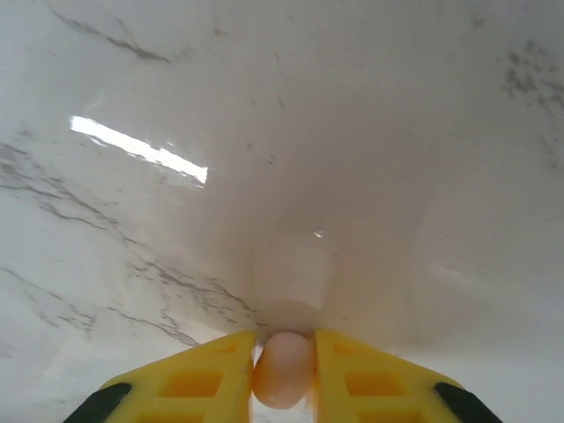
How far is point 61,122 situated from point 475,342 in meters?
0.11

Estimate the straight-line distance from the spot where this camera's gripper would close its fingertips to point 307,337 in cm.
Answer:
0.6

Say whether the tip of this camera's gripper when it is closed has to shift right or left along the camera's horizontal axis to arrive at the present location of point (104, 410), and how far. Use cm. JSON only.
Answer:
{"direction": "left", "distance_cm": 3.0}

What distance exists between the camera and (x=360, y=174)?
0.211 feet

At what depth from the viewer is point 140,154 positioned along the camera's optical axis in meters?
0.07

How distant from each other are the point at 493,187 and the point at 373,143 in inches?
0.95

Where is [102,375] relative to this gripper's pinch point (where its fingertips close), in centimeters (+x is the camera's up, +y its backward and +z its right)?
(-2.0, -2.1, -6.2)

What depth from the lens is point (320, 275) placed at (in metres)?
0.08

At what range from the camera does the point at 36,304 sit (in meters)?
0.10

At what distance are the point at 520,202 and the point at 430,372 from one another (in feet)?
0.12

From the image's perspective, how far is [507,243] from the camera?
0.07m

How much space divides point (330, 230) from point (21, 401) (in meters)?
0.14

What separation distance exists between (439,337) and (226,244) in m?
0.06

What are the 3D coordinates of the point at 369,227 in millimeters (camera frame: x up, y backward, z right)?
(-3, -70, 18)

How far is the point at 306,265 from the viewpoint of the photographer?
0.256 feet

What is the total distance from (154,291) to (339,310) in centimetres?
4.7

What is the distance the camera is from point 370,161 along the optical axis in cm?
6.3

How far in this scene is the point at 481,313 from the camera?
0.265ft

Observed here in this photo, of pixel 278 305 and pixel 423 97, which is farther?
pixel 278 305

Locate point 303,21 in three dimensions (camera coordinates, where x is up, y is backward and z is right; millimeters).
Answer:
(28, -51, 3)

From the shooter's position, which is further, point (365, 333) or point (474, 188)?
point (365, 333)

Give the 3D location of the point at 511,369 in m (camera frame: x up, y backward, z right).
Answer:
(-0.042, -0.091, 0.061)

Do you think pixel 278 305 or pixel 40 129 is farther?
pixel 278 305

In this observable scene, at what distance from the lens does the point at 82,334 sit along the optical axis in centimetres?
10.3

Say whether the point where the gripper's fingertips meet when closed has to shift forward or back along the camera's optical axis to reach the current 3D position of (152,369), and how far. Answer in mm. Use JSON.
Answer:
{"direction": "back", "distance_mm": 26}
